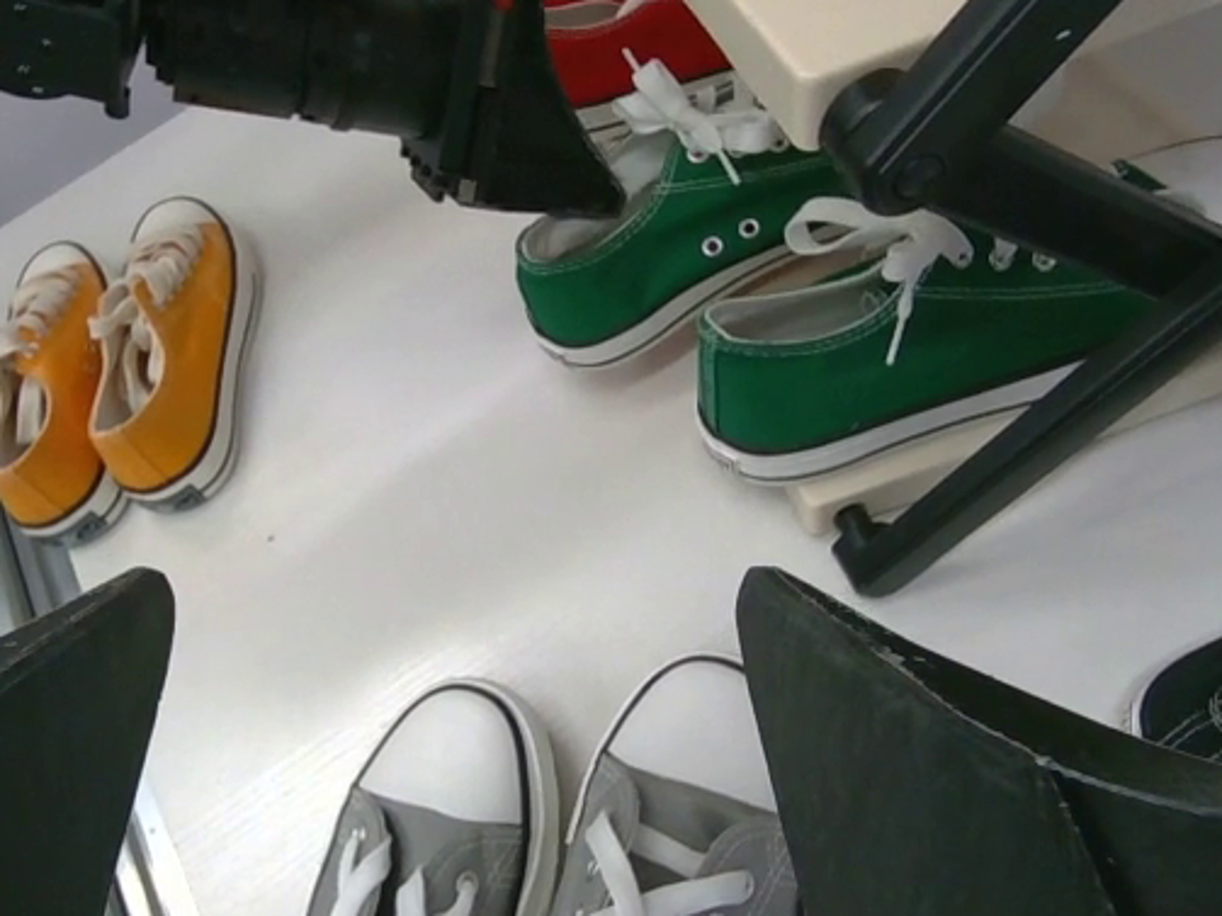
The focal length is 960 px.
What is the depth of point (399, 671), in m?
0.43
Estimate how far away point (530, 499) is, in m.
0.47
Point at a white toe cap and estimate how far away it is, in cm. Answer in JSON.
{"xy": [453, 759], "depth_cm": 35.4}
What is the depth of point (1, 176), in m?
0.82
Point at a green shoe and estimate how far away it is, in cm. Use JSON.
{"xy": [608, 285], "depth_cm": 42.0}
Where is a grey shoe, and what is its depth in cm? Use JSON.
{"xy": [431, 900], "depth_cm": 31.4}
